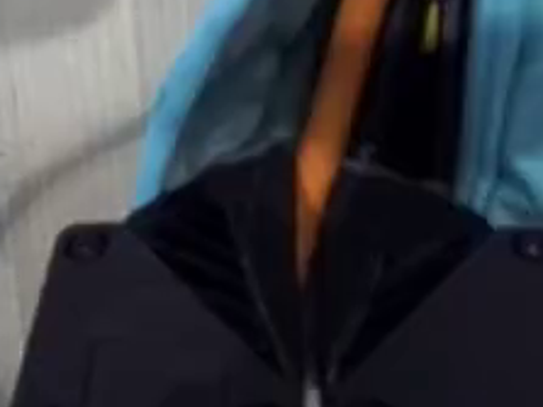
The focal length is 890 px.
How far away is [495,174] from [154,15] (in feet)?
0.383

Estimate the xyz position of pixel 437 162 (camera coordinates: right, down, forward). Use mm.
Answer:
(38, -10, 203)

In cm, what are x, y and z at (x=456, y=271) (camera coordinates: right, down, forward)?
(3.2, 1.2, 15.7)

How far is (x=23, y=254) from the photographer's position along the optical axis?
278 mm

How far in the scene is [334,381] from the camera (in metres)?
0.140

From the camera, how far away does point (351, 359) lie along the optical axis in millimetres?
144

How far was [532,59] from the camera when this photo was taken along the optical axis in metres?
0.165

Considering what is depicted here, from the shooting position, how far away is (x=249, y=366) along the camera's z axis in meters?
0.137

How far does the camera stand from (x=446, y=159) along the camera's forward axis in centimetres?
20.0

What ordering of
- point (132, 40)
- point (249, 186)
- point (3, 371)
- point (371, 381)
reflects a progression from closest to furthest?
1. point (371, 381)
2. point (249, 186)
3. point (132, 40)
4. point (3, 371)

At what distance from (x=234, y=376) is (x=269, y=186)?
0.053 m

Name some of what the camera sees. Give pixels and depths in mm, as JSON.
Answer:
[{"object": "orange pen", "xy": [354, 54], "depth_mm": 191}]

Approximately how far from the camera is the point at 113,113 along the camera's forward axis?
26.5 centimetres

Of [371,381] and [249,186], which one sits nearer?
[371,381]

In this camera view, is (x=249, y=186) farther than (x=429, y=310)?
Yes

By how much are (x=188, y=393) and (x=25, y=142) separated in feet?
0.517

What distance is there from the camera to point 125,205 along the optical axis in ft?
0.885
